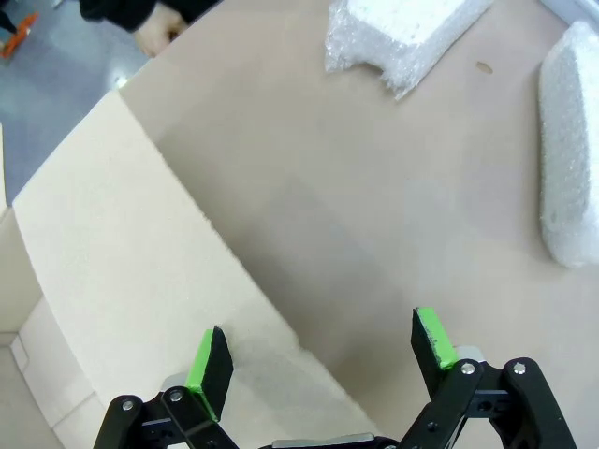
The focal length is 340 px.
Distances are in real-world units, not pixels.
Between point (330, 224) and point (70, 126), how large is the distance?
5.892ft

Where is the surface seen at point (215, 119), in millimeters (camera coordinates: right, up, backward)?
(-73, 95, -279)

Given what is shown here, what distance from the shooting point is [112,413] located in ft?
0.266

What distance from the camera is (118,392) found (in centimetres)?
15.4

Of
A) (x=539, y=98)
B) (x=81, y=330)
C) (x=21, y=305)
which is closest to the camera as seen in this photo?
(x=81, y=330)

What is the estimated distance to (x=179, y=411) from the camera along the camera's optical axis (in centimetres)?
8.5

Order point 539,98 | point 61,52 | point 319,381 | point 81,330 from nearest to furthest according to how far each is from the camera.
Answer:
point 319,381 < point 81,330 < point 539,98 < point 61,52

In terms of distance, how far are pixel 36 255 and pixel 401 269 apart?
0.838 feet

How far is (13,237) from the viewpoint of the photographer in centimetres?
21.6

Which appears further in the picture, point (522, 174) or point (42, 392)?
point (42, 392)

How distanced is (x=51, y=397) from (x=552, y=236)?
51.3 cm

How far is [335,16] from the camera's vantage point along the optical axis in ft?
0.727

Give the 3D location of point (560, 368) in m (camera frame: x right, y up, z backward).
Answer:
(0.215, -0.115, -0.201)

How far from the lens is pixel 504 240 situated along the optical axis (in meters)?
0.224

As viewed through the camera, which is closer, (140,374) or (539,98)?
(140,374)

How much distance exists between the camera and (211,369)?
4.51 inches

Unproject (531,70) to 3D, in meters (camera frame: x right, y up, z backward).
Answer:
(0.209, 0.142, -0.229)

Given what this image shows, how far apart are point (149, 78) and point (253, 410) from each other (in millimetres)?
318

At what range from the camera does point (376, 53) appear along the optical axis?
226mm

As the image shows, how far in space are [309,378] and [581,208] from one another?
0.185 metres

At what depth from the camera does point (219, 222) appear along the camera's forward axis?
268 mm

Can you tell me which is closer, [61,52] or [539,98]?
[539,98]

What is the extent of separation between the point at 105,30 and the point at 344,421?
2.187m
